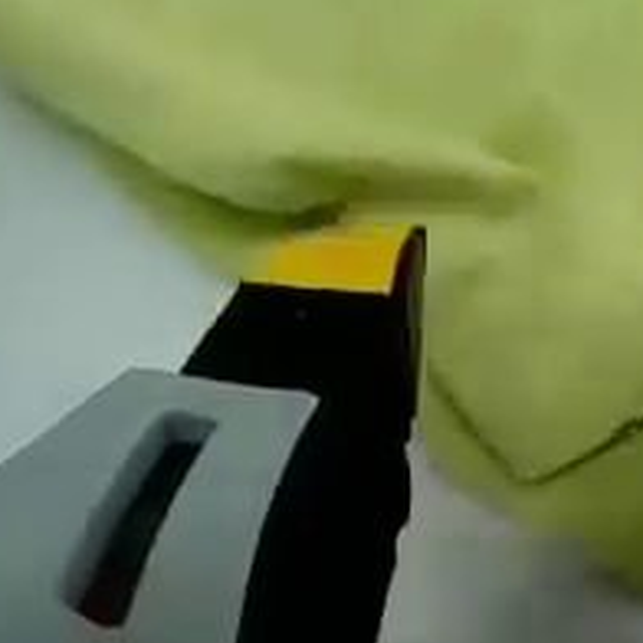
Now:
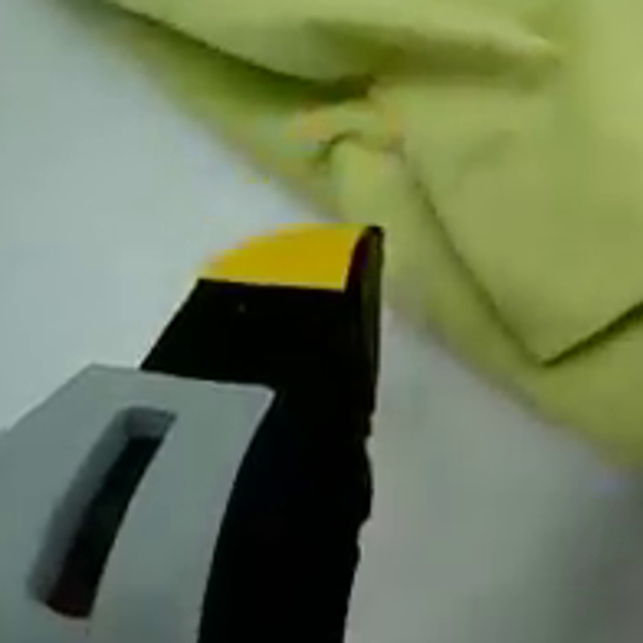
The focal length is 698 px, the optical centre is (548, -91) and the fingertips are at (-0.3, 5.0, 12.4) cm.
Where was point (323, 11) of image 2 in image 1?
[284, 140]
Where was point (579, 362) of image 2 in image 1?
[562, 481]
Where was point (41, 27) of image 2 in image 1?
out of view
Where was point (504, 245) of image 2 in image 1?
[485, 371]
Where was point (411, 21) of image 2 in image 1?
[378, 152]
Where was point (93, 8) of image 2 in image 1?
[48, 118]
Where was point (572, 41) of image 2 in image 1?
[548, 165]
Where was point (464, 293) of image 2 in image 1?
[447, 417]
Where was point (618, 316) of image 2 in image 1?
[601, 440]
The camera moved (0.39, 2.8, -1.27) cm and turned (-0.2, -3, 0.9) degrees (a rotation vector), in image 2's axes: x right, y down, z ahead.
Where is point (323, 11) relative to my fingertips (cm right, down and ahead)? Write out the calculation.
In image 1: (284, 140)
Lens distortion: too large to triangulate
Depth by eye: about 16.5 cm
Right of the camera: about -5.6 cm
Down from the camera: about 2.5 cm
Offset = (right, down, depth) - fingertips = (-5.6, 2.5, 16.5) - (-0.3, 5.0, 12.4) = (-5.3, -2.5, 4.1) cm
Between the fingers? no
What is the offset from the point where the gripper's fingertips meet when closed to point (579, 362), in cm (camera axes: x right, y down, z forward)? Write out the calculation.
In image 1: (562, 481)
Lens distortion: too large to triangulate
Depth by eye: about 13.2 cm
Right of the camera: about 0.7 cm
Down from the camera: about 10.1 cm
Offset = (right, down, depth) - fingertips = (0.7, 10.1, 13.2) - (-0.3, 5.0, 12.4) = (1.0, 5.1, 0.8) cm
Between the fingers? no
